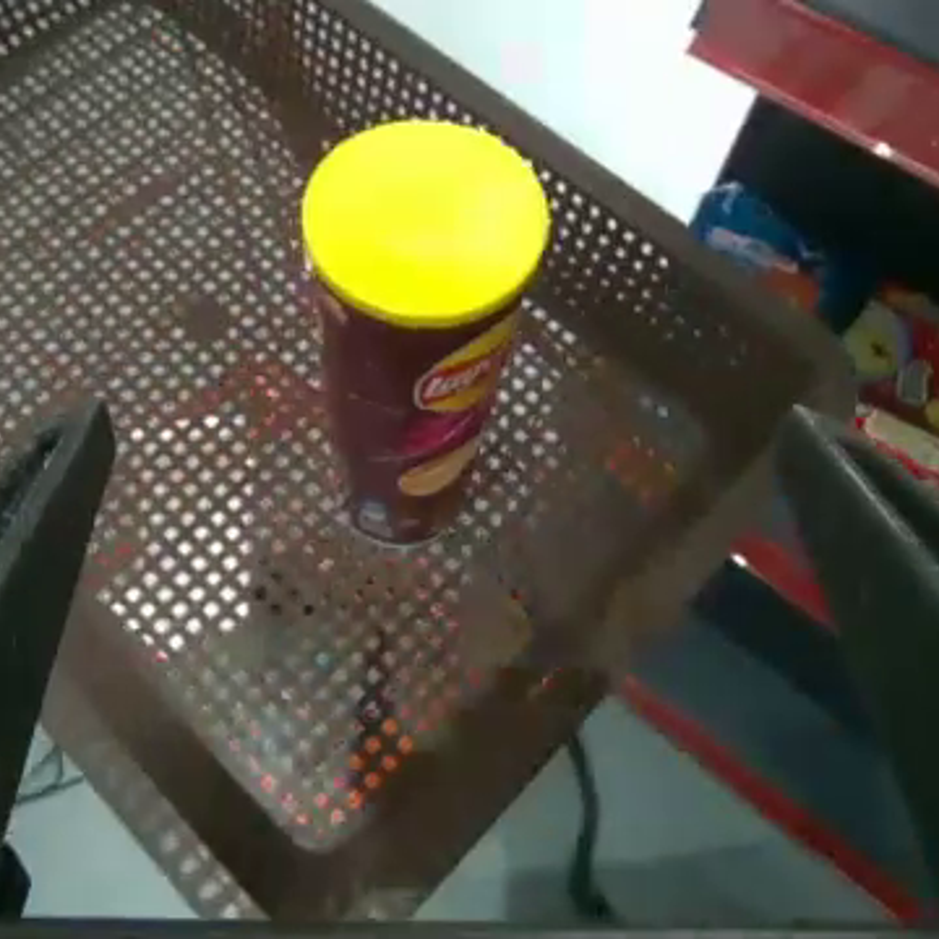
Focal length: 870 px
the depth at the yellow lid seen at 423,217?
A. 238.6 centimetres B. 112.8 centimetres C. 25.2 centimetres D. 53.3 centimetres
C.
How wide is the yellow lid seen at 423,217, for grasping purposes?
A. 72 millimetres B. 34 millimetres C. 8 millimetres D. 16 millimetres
A.
